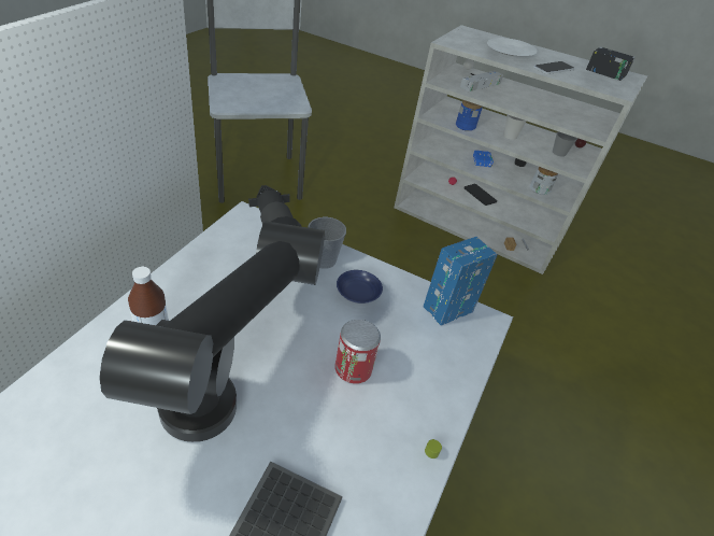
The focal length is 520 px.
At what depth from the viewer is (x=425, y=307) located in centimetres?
117.3

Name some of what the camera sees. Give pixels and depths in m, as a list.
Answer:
- can [357,351]: 0.930 m
- bowl [359,286]: 1.195 m
- box [458,280]: 1.054 m
- cup [330,234]: 1.241 m

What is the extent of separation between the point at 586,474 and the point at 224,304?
1405 millimetres

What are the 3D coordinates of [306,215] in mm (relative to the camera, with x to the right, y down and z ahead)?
(-238, -246, 2440)

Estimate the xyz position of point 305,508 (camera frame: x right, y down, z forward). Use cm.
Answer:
(-8.0, 37.3, 79.9)

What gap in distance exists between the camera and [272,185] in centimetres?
258.8

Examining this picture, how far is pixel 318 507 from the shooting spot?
0.804 m

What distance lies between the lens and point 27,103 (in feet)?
2.870

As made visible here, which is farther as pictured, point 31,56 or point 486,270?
point 486,270

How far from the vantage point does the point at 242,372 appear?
38.61 inches

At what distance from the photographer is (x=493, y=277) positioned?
7.512 ft

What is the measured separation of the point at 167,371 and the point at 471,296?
705 mm

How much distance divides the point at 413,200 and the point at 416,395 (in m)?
1.719

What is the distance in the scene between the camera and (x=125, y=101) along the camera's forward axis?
107.9 cm

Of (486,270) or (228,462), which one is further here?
(486,270)

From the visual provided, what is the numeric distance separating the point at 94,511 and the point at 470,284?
793mm

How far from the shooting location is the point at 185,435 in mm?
844
